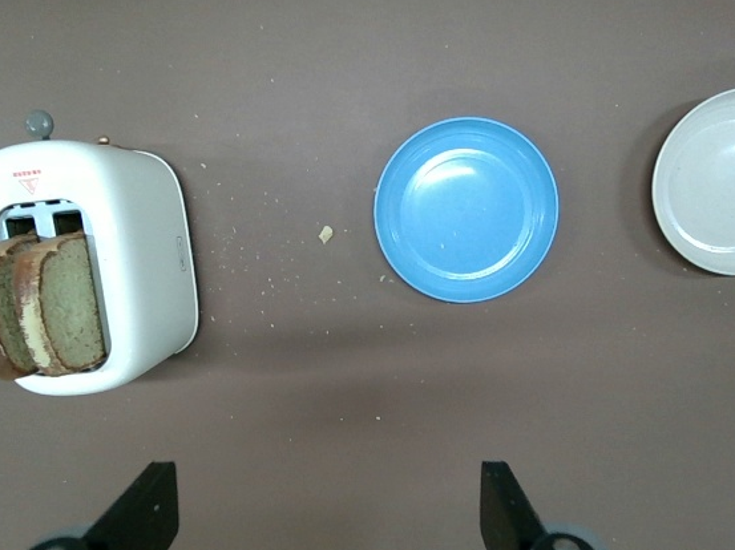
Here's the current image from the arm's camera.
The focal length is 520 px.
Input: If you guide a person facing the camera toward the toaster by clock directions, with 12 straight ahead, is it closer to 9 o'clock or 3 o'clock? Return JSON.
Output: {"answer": "3 o'clock"}
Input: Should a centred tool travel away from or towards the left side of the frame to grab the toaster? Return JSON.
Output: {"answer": "towards"}
